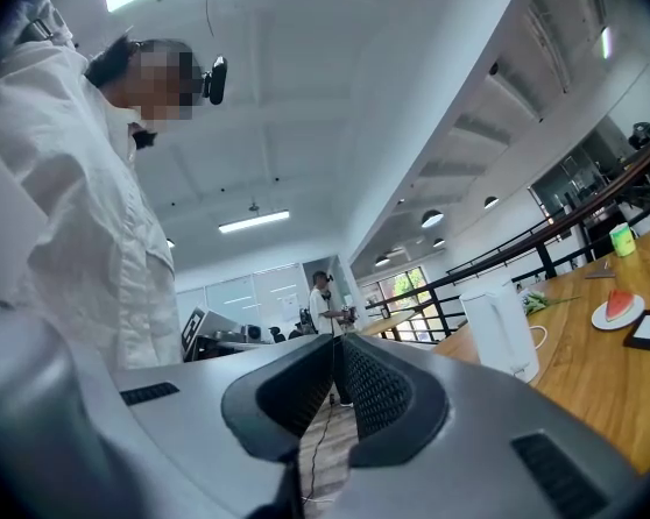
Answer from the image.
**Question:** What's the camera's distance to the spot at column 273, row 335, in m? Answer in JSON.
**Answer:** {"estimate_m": 3.100}

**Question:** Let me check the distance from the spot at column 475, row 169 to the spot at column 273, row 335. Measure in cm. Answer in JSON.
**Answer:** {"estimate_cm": 684.4}

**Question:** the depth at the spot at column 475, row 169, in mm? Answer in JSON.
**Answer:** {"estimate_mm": 3812}

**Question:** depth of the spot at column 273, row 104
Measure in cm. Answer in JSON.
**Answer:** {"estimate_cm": 185.3}

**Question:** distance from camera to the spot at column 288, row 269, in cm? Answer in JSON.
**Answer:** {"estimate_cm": 382.3}

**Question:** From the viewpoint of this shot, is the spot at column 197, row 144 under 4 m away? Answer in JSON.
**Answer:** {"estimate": true}

